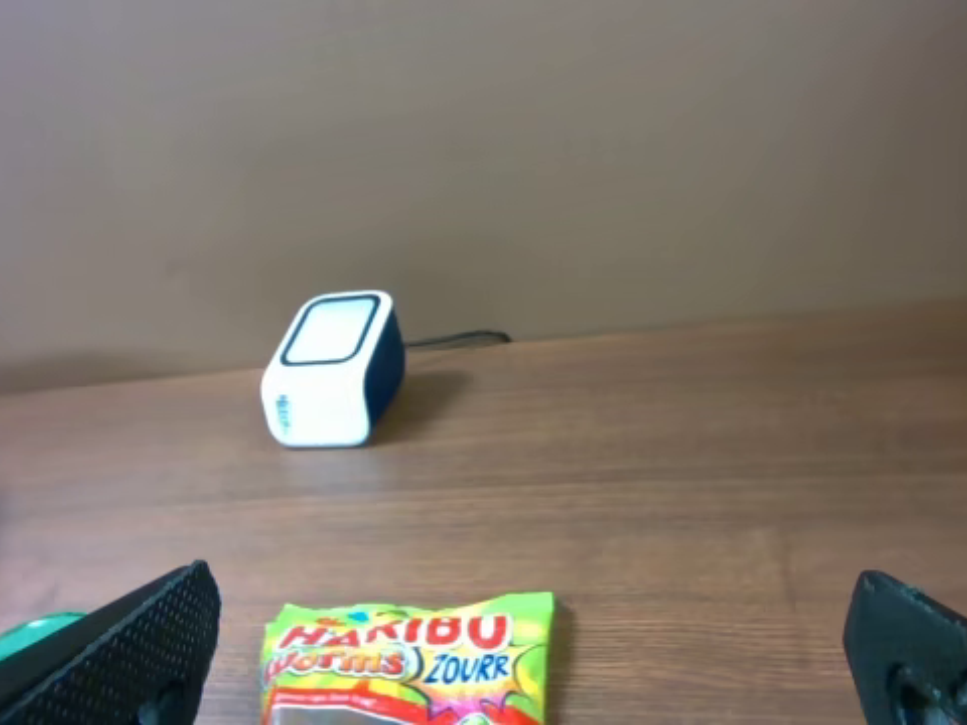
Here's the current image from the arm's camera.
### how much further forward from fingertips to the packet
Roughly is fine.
0.13 meters

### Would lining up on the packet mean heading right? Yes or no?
no

